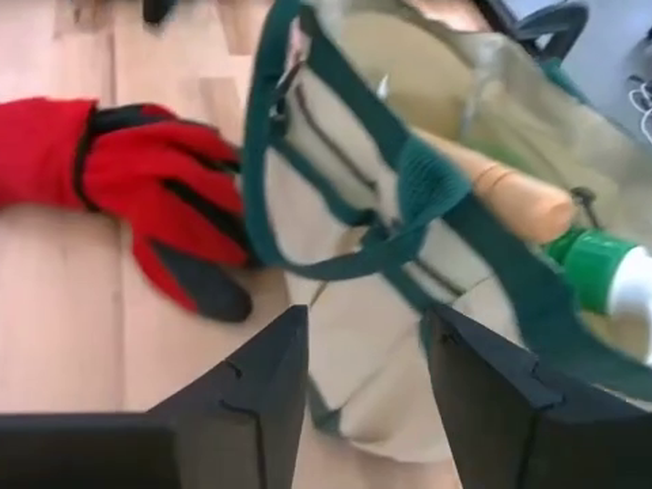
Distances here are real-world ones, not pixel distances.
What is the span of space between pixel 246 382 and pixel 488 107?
0.196 meters

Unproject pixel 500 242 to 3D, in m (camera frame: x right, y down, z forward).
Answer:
(0.052, -0.001, 0.132)

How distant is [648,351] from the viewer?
0.131 meters

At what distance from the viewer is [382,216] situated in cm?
16.7

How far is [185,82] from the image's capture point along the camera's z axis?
0.358m

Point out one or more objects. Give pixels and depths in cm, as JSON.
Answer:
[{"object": "tan wooden handle", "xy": [495, 177], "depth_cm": 13.7}, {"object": "spray bottle", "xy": [639, 277], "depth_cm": 14.1}]

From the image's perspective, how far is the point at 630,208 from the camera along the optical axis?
0.173m

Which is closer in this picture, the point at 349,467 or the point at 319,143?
the point at 319,143

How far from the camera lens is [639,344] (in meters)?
0.134

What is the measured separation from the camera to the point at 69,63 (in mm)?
347

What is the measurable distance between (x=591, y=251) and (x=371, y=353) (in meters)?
0.092

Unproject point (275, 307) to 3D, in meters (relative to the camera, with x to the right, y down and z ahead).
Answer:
(-0.030, 0.038, 0.265)

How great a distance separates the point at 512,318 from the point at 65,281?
0.237 metres

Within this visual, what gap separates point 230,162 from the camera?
0.835ft

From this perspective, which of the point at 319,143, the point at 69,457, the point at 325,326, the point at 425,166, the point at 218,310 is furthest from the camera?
the point at 218,310

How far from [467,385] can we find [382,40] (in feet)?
0.596

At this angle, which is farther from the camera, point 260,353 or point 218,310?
point 218,310

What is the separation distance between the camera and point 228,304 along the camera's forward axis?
24.6cm
